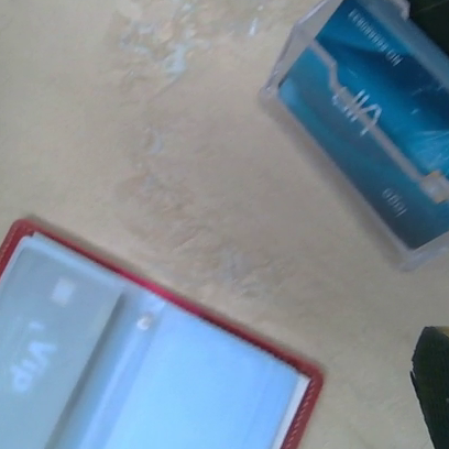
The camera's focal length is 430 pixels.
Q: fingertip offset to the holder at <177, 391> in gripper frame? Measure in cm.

Left by 0.9 cm, down by 8.6 cm and forward by 5.6 cm.

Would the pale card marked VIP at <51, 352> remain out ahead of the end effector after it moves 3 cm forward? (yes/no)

Yes.

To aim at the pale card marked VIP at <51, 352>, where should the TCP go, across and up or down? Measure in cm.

Left by 6.6 cm and down by 7.7 cm.

